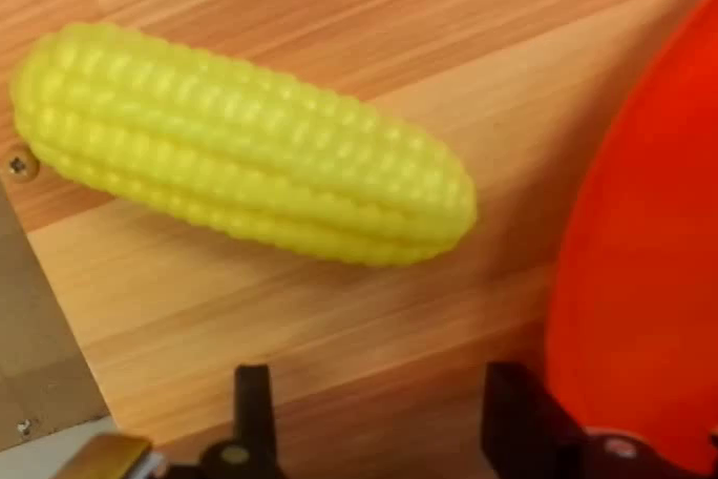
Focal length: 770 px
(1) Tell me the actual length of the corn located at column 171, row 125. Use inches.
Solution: It measures roughly 3.5in.
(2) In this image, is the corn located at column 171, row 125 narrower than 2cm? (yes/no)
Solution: no
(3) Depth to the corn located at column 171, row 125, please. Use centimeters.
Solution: It's roughly 13.8cm from the lens.
